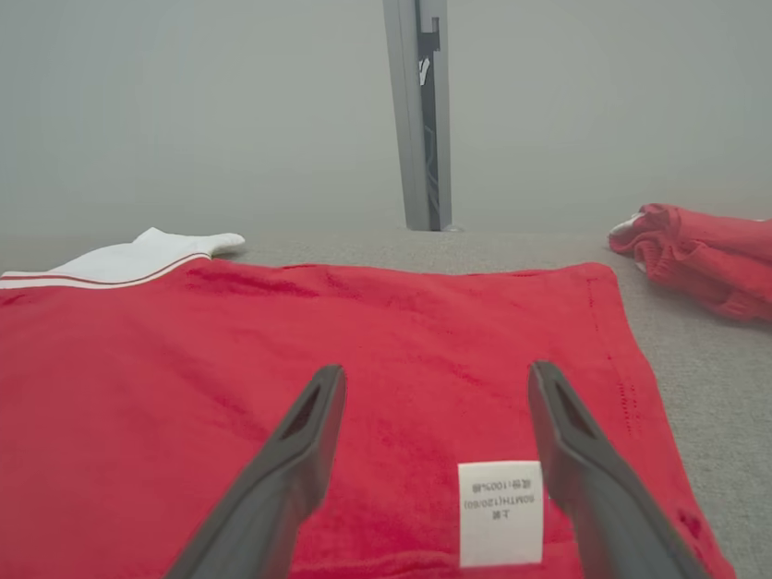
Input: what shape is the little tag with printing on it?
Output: roughly rectangular
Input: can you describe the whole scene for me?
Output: a red garment with a white edge is spread out on a grey surface, with a small printed tag near the bottom. another bunched-up red cloth sits off to the right, and two dark gripper fingers reach in from below. behind it all is a plain greyish backdrop with a metal post.
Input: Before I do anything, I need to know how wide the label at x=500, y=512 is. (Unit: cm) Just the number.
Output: 2.6
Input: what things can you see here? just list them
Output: spread-out red fabric, a white tag, bunched red cloth, gripper fingers, a metal post
